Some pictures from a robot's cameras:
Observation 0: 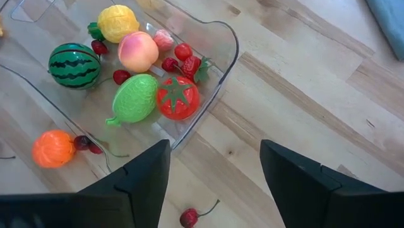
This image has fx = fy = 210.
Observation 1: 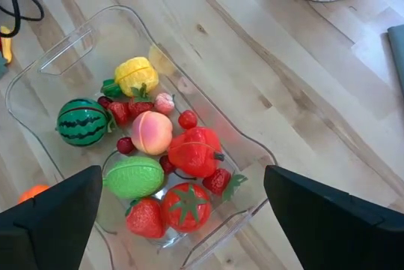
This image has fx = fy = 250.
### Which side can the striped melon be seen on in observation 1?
left

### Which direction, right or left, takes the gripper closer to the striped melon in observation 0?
left

